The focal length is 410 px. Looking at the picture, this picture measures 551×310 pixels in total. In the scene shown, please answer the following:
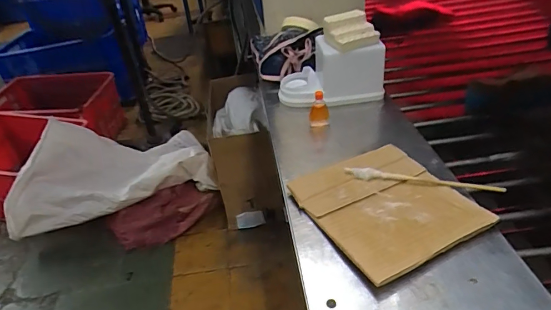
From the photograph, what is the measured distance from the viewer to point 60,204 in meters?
1.536

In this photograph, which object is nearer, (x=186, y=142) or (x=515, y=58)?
(x=515, y=58)

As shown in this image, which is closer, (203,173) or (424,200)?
(424,200)

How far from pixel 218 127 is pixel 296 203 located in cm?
95.9

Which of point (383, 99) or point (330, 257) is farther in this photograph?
point (383, 99)

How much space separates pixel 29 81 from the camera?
2.320 metres

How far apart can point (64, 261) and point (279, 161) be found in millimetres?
1302

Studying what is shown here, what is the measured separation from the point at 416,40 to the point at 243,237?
96.5 cm

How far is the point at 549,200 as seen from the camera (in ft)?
2.012

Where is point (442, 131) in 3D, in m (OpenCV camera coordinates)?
(0.316, -0.043, 0.777)

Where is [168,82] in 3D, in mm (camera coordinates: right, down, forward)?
(-703, -474, 2649)

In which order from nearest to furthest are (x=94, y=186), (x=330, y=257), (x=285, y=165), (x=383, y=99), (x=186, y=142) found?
1. (x=330, y=257)
2. (x=285, y=165)
3. (x=383, y=99)
4. (x=94, y=186)
5. (x=186, y=142)

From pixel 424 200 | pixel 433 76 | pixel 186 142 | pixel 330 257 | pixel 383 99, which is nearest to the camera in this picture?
pixel 330 257

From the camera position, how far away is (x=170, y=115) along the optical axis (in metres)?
2.279

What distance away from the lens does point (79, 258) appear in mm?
1556

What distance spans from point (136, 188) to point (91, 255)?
12.13 inches

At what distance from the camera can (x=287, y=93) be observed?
78.6cm

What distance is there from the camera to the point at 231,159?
143.7cm

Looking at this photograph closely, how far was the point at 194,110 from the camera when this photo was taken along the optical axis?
2.394m

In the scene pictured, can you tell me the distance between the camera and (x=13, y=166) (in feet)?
5.957

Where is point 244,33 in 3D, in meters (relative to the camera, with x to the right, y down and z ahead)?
(-0.149, -0.574, 1.932)

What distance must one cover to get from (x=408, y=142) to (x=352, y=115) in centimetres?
14.0

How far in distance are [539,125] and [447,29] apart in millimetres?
460
